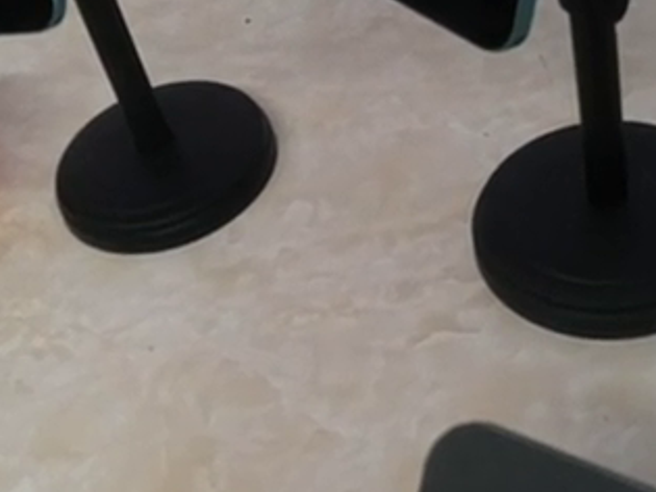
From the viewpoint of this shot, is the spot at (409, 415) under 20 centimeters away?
no
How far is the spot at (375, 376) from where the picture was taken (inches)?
The camera is 16.3 inches from the spot at (375, 376).
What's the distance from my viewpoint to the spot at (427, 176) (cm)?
Close to 48.5 centimeters.
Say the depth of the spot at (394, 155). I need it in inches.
Estimated at 19.7 inches.
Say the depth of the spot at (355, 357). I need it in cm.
The depth is 42.3 centimeters.
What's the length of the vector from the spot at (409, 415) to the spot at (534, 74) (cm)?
Looks like 20.6 centimeters.
